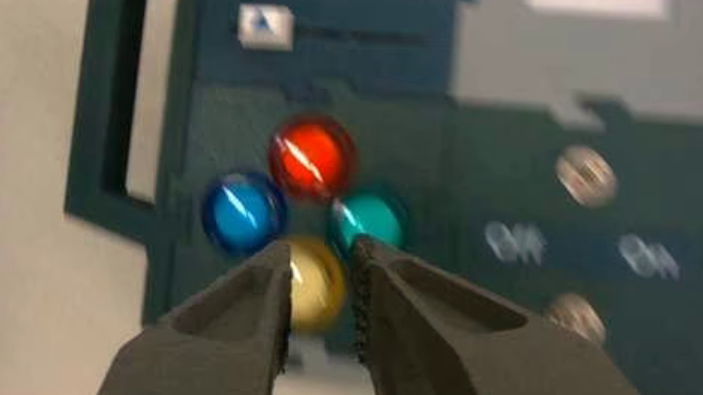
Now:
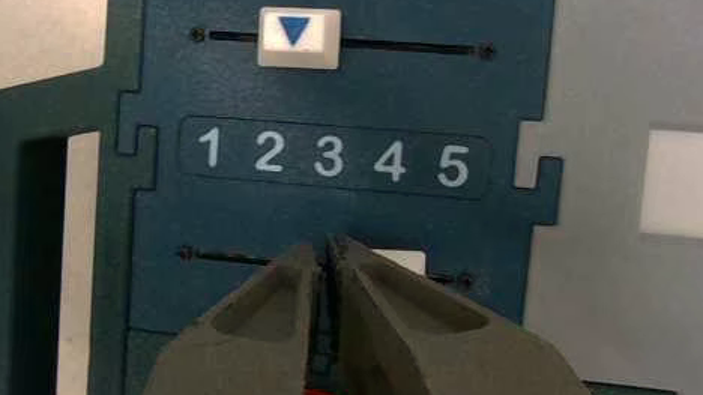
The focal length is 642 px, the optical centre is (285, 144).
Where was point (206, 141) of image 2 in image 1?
out of view
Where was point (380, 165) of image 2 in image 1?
out of view
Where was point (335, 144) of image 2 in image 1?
out of view
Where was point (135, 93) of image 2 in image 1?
out of view
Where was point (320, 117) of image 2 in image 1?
out of view
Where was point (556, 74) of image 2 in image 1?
out of view
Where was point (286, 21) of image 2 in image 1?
out of view
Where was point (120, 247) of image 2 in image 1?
[192, 25]
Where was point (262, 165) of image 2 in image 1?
out of view
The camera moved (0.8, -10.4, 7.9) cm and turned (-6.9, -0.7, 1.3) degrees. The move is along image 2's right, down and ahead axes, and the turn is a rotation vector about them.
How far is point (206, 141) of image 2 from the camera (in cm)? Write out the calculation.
Same point in image 1: out of view, so can't triangulate
Estimated depth ~ 16.3 cm
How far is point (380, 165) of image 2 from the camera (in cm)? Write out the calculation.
Same point in image 1: out of view, so can't triangulate
Estimated depth ~ 15.8 cm
